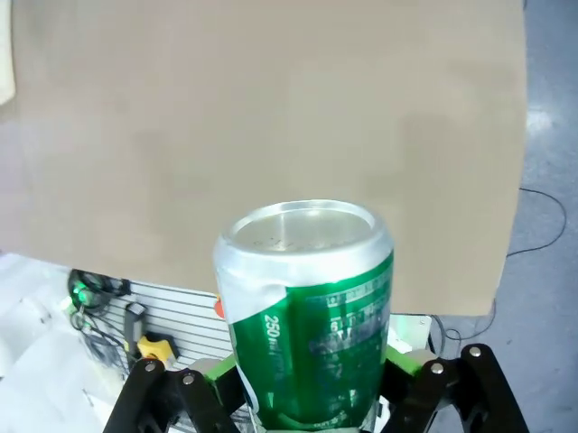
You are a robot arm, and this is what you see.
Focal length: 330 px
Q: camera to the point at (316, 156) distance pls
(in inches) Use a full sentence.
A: From where the picture was taken, the point at (316, 156) is about 14.1 in away.
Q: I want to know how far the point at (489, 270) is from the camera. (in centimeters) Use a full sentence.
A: From the viewpoint of this photo, the point at (489, 270) is 35.3 cm away.
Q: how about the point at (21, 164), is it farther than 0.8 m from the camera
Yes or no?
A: No
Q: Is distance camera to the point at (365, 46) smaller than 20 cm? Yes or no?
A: No
